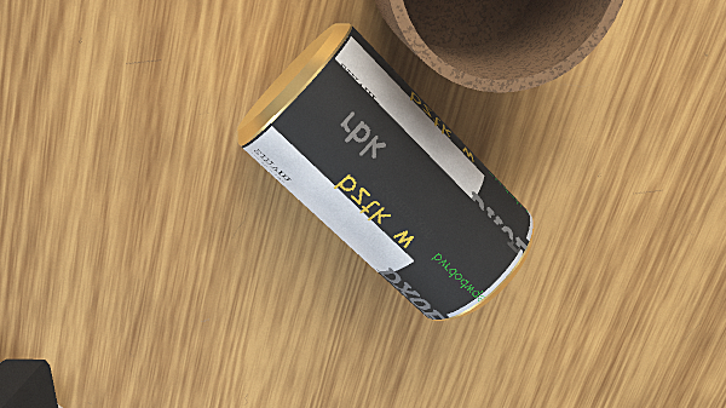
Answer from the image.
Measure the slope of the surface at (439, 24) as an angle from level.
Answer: Approx. 0 degrees
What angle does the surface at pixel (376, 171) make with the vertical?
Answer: Approx. 86 degrees
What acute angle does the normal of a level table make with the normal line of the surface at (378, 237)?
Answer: Approx. 31 degrees
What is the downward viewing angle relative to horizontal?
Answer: Approx. 72 degrees
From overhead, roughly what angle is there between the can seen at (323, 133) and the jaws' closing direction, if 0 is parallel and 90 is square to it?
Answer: Approx. 46 degrees
